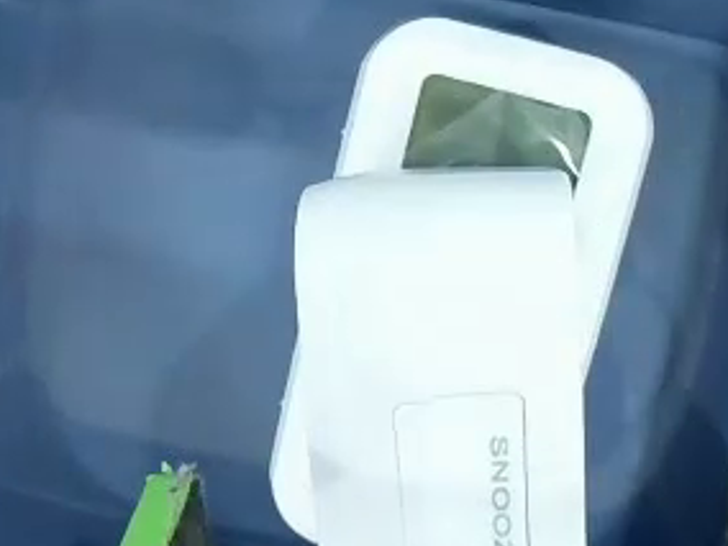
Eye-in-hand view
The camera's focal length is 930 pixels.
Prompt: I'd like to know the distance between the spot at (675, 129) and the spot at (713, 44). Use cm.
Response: 2.8 cm

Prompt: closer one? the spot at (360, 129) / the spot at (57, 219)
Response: The spot at (360, 129)

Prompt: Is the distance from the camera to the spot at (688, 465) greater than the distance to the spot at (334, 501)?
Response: Yes

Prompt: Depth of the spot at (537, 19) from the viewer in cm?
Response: 25.8 cm

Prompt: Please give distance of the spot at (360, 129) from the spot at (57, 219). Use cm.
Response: 11.5 cm

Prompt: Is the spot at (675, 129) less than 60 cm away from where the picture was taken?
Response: Yes

